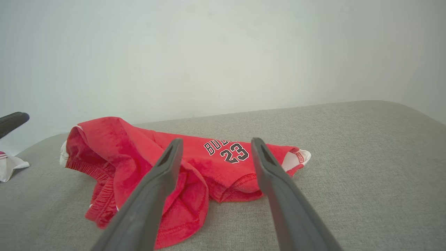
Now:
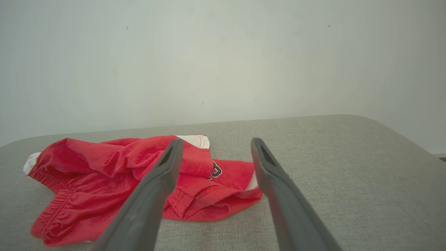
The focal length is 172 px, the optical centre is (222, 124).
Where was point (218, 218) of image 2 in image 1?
[251, 197]
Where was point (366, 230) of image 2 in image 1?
[402, 209]
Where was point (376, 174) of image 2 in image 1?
[409, 156]
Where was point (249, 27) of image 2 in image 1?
[268, 15]
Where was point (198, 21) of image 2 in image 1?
[217, 12]
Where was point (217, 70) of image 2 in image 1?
[236, 61]
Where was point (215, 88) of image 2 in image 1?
[235, 79]
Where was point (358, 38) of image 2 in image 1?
[384, 20]
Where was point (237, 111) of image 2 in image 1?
[257, 101]
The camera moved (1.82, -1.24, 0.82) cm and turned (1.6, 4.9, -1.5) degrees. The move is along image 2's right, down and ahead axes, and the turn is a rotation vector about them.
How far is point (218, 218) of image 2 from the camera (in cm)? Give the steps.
Match in image 1: (251, 197)
Lens distortion: small
Without the rotation = (251, 197) rotated by (-1.6, -4.9, 1.5) degrees = (234, 203)
Parallax in x = 234 − 218 = 16 px
Pixels from centre = 234 − 222 = 12 px
Depth = (focal length × move right − pixels from centre × move ahead) / parallax = (172 × 1.82 − 12 × 0.82) / 16 = (313.04 − 9.84) / 16 = 303.2 / 16 = 18.9 cm
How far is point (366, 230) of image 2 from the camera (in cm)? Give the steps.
Match in image 1: (402, 209)
Lens distortion: too large to triangulate
Depth ≈ 16.6 cm
